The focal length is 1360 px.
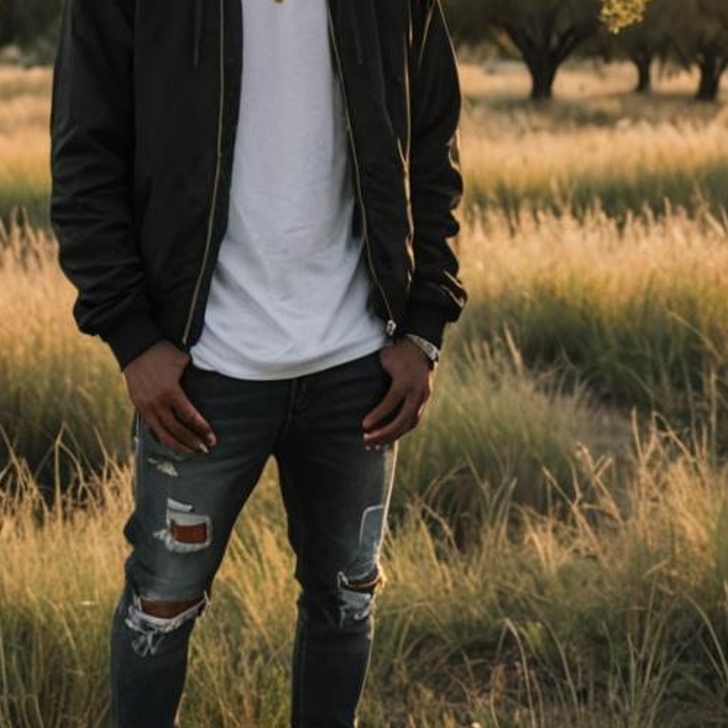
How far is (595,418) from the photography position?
24.0 ft

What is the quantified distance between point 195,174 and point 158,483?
2.10 feet

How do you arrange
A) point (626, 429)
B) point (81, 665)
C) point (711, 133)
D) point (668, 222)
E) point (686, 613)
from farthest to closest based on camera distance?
point (711, 133) > point (668, 222) > point (626, 429) > point (686, 613) > point (81, 665)

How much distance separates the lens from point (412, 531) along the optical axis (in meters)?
5.53

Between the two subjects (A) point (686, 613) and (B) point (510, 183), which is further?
(B) point (510, 183)

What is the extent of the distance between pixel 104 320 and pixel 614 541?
9.19 ft

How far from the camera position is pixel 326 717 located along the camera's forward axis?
10.6ft

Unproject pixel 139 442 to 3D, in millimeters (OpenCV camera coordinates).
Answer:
(-474, 164, 2893)

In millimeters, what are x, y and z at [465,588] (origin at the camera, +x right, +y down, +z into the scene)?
(345, 762, 4814)

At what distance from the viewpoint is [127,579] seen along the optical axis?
118 inches

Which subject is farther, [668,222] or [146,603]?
[668,222]

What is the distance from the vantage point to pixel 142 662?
3.00 metres

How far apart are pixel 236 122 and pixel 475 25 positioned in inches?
1573

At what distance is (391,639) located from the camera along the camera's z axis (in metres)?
4.52

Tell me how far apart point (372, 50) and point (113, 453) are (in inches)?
160

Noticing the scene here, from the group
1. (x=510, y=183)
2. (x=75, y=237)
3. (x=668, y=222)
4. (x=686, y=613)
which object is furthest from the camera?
(x=510, y=183)

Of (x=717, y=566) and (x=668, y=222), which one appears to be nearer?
(x=717, y=566)

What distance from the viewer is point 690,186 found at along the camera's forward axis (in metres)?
15.4

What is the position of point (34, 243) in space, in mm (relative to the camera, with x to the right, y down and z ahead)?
(-2488, -905, 10166)

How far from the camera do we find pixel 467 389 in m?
6.72

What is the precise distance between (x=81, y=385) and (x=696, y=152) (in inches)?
452

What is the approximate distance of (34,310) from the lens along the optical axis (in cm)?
761

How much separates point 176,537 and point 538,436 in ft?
12.3
